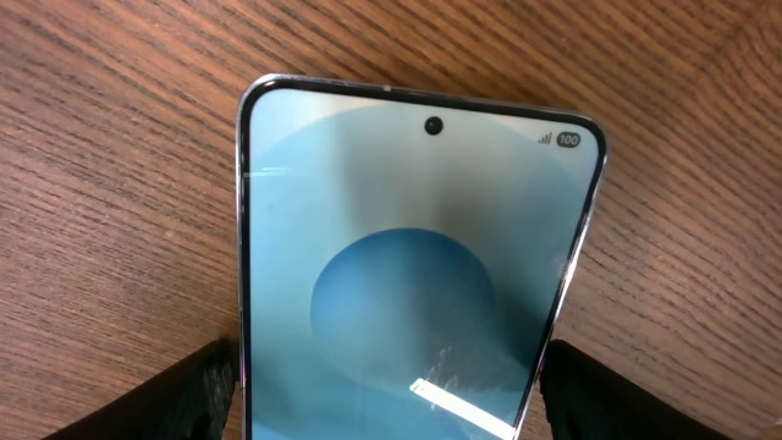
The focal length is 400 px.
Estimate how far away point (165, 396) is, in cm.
6.7
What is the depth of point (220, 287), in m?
0.090
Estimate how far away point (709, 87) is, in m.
0.083
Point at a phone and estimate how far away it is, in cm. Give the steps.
Position in the image: (417, 191)
Opposite edges: (239, 256), (574, 263)
Size in pixels = √((574 - 239)² + (263 - 256)²) = 335 px
Actual size ≈ 7.2 cm
Distance from the camera = focal length × actual size / size in pixels = 400 × 7.2 / 335 = 8.6 cm
